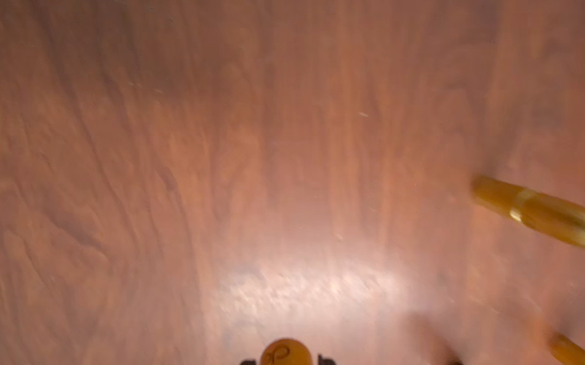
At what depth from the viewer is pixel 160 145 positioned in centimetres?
17.6

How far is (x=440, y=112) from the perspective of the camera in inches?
7.94

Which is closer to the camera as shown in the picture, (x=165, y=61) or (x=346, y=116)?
(x=165, y=61)

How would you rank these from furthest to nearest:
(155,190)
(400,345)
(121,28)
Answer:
(400,345)
(155,190)
(121,28)

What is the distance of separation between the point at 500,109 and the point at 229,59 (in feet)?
0.562

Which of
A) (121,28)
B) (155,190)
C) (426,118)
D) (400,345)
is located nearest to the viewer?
(121,28)

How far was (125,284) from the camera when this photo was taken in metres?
0.189

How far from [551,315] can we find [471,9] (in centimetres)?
22.9

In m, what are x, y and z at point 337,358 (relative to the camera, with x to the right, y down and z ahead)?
(0.031, 0.117, 0.229)

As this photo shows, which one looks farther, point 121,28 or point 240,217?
point 240,217

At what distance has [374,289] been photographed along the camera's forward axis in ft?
0.728

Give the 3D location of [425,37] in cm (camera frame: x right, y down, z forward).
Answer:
(7.7, -7.9, 19.0)

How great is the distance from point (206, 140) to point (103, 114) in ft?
0.174

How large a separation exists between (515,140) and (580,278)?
0.130 m

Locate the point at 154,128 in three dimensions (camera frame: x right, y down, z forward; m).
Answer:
(-0.074, -0.027, 0.173)

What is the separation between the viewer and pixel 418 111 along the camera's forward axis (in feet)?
0.653

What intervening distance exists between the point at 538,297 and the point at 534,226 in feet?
0.369

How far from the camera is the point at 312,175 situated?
7.70 inches

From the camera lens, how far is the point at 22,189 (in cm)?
16.8

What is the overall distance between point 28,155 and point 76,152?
0.023m

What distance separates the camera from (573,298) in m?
0.259

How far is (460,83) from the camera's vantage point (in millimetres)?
200
